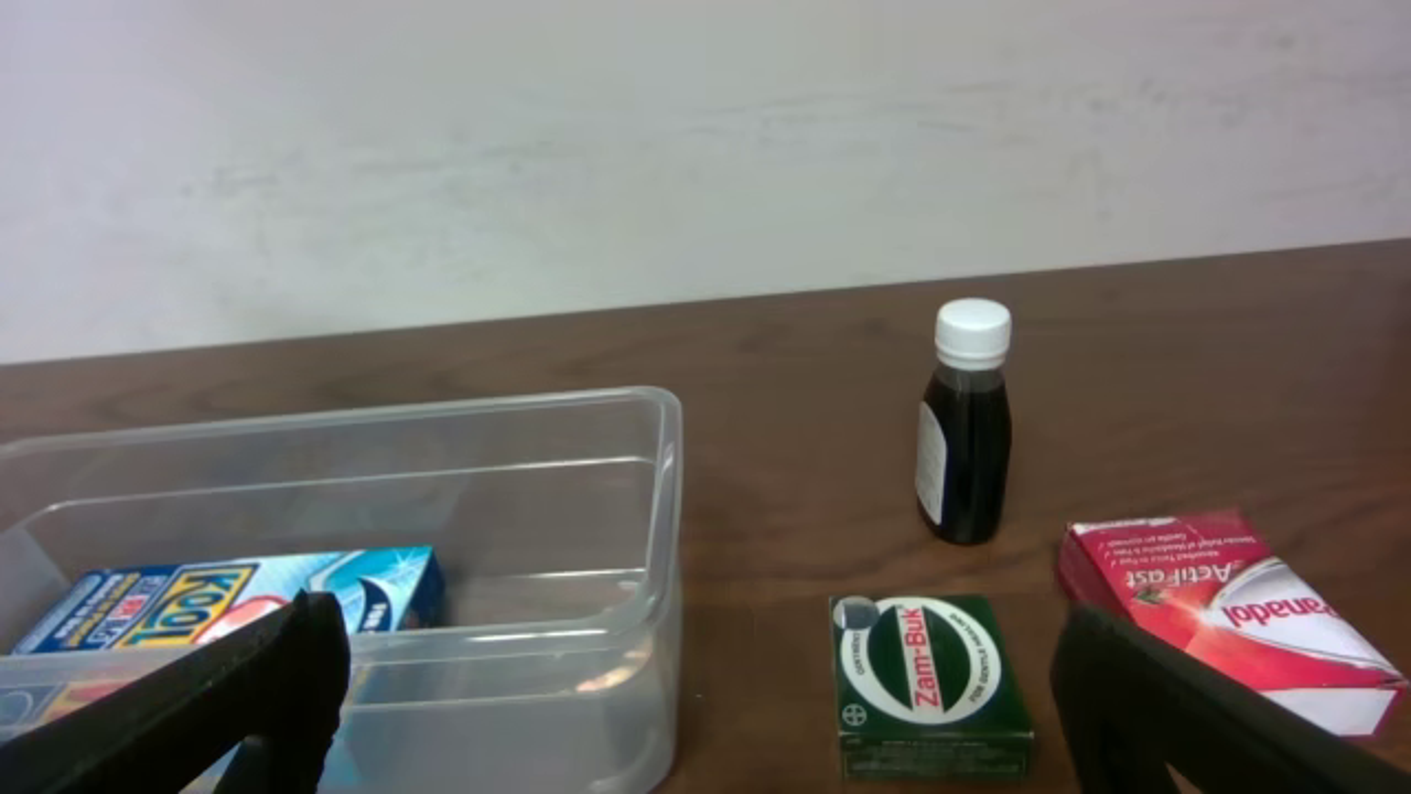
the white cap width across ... 28 mm
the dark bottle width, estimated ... 37 mm
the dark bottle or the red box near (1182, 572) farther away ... The dark bottle
